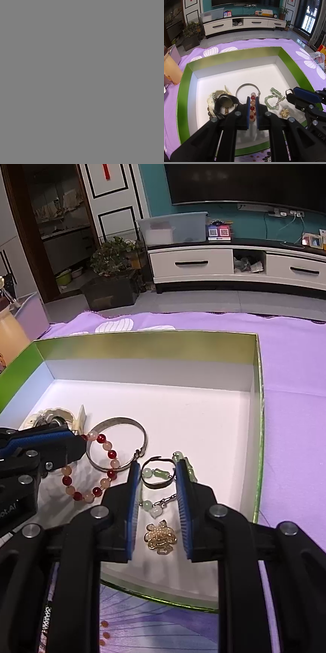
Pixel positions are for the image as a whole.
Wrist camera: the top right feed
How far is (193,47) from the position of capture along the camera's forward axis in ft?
3.99

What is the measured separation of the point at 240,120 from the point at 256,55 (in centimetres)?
17.7

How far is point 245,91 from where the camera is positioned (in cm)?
19.6

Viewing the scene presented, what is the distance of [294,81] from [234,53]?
17.3 cm

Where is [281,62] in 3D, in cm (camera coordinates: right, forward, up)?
(11.2, 21.4, 5.8)

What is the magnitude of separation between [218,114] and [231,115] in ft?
0.18

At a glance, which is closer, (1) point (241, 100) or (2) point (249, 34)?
(1) point (241, 100)

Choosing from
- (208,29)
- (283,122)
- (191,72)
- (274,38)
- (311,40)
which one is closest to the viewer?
(283,122)

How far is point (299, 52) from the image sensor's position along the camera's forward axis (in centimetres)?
31.3

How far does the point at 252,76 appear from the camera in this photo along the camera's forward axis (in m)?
0.22

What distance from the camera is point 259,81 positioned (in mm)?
212

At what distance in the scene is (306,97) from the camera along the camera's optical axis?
0.322ft

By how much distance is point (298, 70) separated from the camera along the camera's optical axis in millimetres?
149

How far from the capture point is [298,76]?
0.15 metres

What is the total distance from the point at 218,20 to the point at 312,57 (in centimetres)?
171.0

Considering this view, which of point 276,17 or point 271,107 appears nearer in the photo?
point 271,107

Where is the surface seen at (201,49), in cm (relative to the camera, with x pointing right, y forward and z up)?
(-22.0, 31.6, 15.1)
